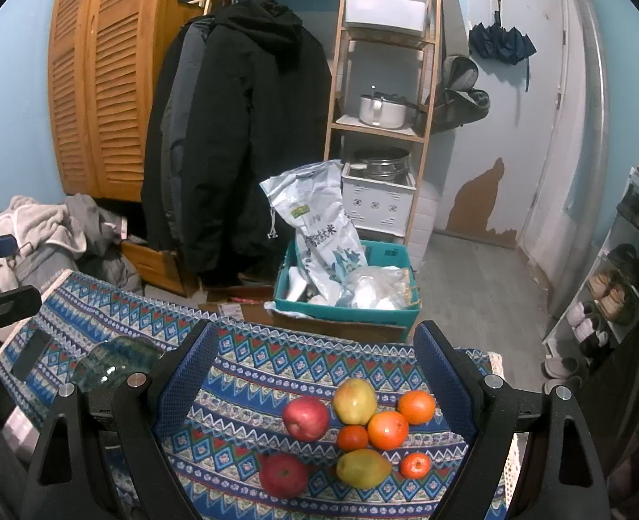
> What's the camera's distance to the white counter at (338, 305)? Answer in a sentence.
I don't see any white counter in this image.
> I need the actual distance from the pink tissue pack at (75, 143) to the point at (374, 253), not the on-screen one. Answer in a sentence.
I can't see the pink tissue pack here.
> How far do you reckon the point at (430, 409) is from the teal bin at (347, 306)? Tell me briefly.
~332 mm
> distance from camera to the point at (362, 293)? Answer in a sentence.
The point at (362, 293) sits about 663 mm away.
